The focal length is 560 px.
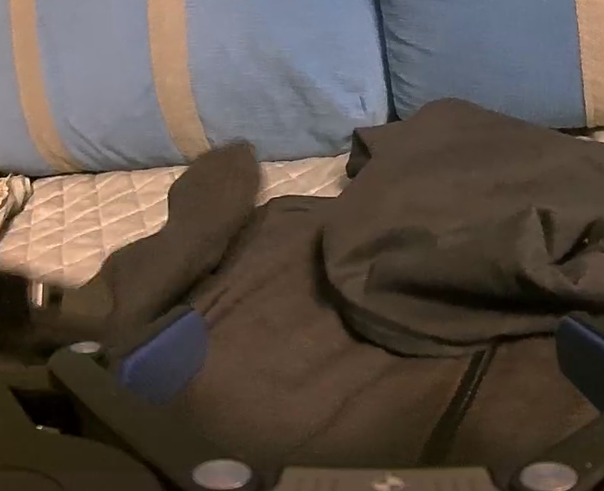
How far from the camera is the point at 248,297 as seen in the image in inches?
12.59

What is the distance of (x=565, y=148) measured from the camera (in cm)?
27.5

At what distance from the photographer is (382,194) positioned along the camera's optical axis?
0.284m

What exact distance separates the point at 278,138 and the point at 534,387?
322 mm

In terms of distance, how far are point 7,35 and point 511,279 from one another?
589mm

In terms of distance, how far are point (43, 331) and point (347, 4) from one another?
0.334 metres

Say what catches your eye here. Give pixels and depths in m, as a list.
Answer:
- crumpled dark hoodie [462, 213]: 0.261 m

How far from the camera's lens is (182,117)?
504 mm

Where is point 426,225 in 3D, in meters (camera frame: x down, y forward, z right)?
(-0.009, 0.263, 0.059)

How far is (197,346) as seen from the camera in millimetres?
124

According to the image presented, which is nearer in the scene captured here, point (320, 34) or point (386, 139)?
point (386, 139)

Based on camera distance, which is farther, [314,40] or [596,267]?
[314,40]

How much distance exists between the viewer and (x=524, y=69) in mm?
353

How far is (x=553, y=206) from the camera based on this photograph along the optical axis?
0.792ft

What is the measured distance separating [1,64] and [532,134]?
1.866 ft

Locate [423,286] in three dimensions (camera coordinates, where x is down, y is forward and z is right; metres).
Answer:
(0.019, 0.249, 0.054)

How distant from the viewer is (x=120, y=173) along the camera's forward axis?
589 mm

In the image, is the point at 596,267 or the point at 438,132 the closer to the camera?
the point at 596,267
